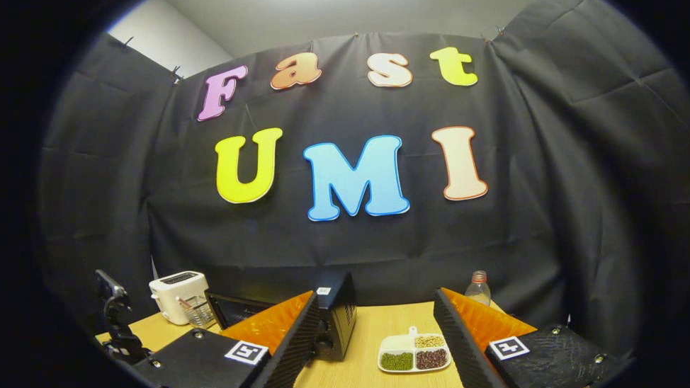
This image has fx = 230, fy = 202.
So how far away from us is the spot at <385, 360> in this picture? I'd estimate 33 cm.
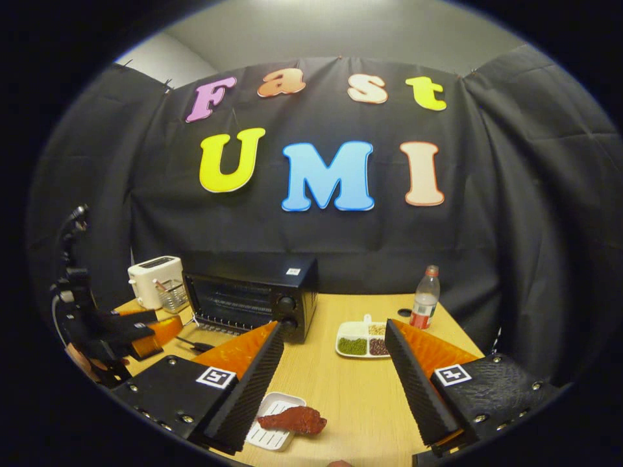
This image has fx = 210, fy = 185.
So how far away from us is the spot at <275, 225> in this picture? I'd estimate 78 cm.
